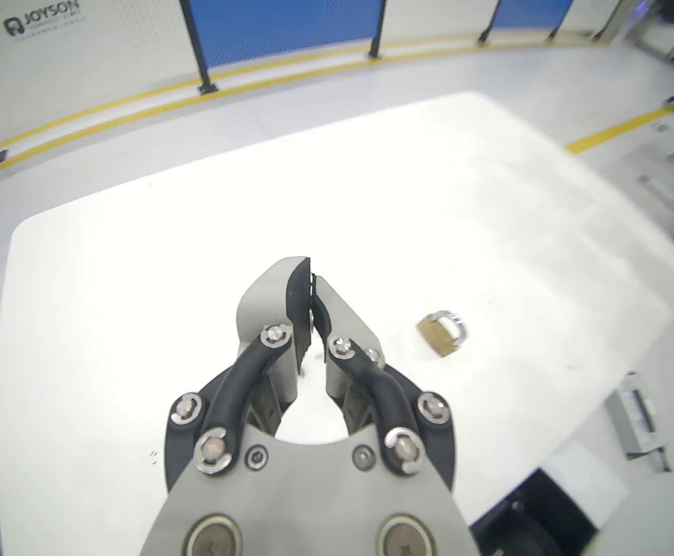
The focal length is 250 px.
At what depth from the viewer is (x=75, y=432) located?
0.771 feet

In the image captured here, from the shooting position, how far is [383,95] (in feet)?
5.72

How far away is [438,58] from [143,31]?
2.27m

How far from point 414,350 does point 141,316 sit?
325mm

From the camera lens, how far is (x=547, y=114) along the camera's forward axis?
1796 millimetres

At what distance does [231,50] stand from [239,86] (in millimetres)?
220

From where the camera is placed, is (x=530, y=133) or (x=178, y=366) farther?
(x=530, y=133)

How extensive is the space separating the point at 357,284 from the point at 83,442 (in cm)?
34.0

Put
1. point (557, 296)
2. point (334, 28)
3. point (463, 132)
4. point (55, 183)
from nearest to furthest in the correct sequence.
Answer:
1. point (557, 296)
2. point (463, 132)
3. point (55, 183)
4. point (334, 28)

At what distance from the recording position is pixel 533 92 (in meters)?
1.93

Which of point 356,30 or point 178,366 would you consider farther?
point 356,30

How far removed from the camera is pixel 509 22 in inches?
92.68

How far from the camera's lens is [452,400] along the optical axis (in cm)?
25.8

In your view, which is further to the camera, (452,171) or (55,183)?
(55,183)

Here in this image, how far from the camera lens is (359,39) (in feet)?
6.40

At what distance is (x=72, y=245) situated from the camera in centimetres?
34.9

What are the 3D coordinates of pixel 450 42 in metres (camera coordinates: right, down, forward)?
(1.291, -2.336, 2.285)

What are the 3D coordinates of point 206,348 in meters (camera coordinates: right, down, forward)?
(-0.126, 0.076, 0.280)

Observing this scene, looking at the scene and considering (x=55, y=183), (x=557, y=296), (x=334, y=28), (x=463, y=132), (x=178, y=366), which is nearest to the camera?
(x=178, y=366)

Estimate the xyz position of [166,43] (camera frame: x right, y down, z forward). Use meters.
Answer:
(-0.946, -1.478, 1.436)

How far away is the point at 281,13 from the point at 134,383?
233.9 cm

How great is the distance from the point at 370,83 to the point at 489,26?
1.83m

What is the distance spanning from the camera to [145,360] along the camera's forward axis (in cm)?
27.3
